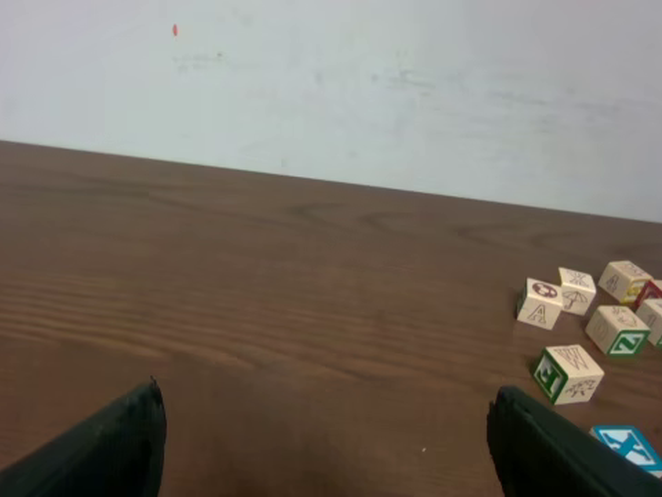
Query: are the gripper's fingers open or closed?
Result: they're open, with a wide gap between them.
Query: Which of the two, the white wall located at <437, 83> or the surface at <273, 276>, is further from the camera?
Result: That would be the white wall located at <437, 83>.
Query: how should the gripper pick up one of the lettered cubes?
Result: gently, by two opposite sides
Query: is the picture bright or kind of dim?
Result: kind of dim
